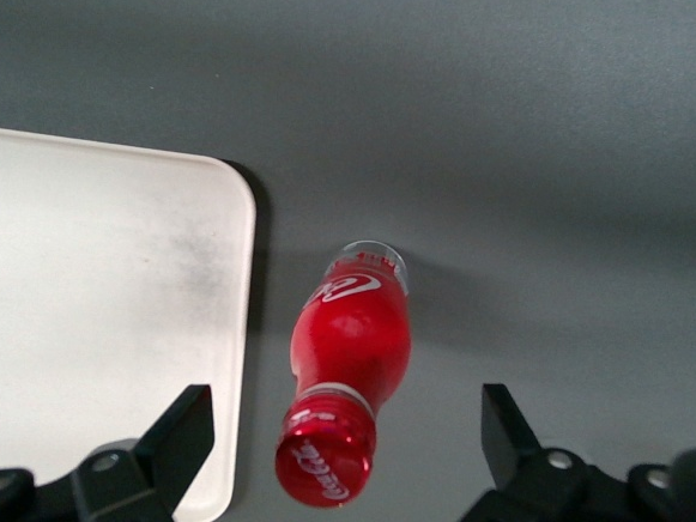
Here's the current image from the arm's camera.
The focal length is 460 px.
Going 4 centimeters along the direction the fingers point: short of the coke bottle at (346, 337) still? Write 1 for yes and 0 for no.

0

